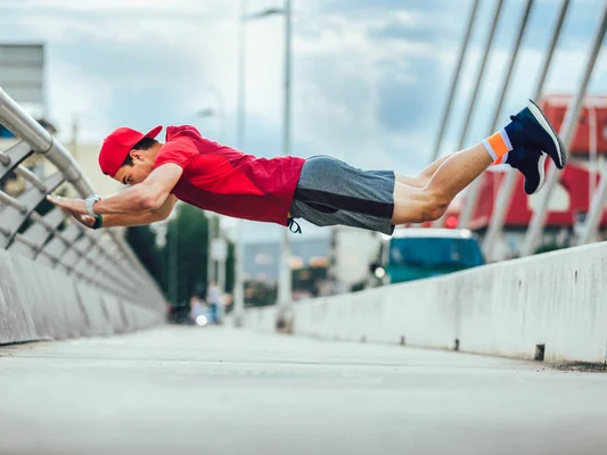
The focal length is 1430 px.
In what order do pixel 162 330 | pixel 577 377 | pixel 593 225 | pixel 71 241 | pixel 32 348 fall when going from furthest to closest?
pixel 162 330
pixel 593 225
pixel 71 241
pixel 32 348
pixel 577 377

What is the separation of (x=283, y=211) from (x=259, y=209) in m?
0.13

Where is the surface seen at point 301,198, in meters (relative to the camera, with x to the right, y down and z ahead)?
(-0.01, -0.15, 7.55)

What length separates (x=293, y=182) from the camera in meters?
7.50

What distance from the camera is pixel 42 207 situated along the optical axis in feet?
37.8

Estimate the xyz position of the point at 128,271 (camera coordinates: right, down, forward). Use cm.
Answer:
(-304, 76, 2471)

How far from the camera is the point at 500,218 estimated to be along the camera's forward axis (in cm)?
3385

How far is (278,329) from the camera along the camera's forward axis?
1185 inches

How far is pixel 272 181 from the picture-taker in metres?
7.51

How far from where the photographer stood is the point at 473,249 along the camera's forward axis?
2589cm

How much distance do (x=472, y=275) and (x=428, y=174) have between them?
328cm

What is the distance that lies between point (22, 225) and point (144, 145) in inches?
116

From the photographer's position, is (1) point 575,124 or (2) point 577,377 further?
(1) point 575,124

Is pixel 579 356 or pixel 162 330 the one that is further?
pixel 162 330

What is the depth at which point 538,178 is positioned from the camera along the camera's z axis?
7.88 meters

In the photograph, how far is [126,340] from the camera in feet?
48.7

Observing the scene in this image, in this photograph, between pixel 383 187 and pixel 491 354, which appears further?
pixel 491 354

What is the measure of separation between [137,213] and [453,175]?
5.78 ft

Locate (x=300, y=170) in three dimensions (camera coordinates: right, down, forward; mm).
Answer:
(-18, -305, 7563)

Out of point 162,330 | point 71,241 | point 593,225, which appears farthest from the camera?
point 162,330

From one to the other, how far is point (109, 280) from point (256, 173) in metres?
14.7

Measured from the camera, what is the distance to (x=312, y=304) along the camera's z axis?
81.8ft

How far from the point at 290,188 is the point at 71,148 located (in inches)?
2520
